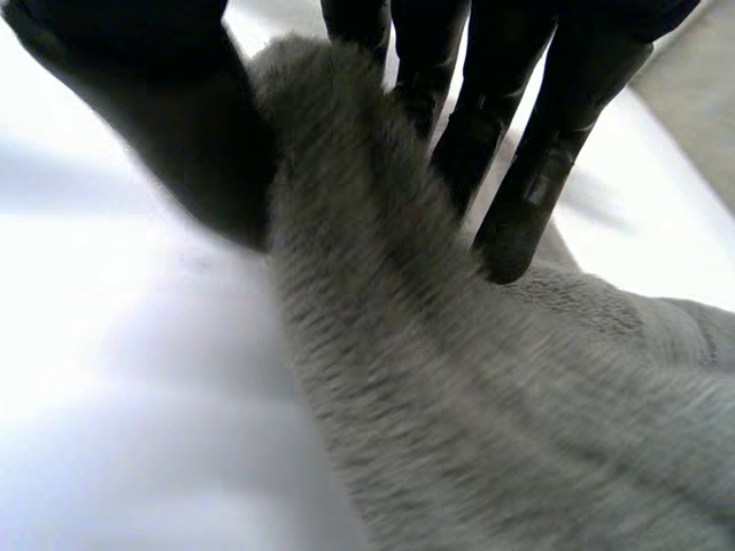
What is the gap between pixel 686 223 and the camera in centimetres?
56.3

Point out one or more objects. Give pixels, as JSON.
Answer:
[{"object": "towel", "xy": [459, 403]}]

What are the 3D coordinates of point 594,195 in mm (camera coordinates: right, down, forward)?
(251, -83, 490)

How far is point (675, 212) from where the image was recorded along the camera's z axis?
0.569 meters

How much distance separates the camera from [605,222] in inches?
18.38

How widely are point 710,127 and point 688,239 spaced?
0.298 m

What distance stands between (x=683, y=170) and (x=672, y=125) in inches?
4.98

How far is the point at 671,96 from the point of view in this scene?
771 mm

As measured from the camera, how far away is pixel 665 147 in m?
0.709

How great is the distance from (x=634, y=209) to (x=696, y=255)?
9.1 cm

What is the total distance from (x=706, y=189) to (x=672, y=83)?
227 mm

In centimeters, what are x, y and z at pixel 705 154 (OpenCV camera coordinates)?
(53.9, -18.5, 70.5)

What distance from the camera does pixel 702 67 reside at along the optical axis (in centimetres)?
73.5

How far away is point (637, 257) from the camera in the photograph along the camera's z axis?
45.3 cm

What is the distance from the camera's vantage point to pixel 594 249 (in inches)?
16.57
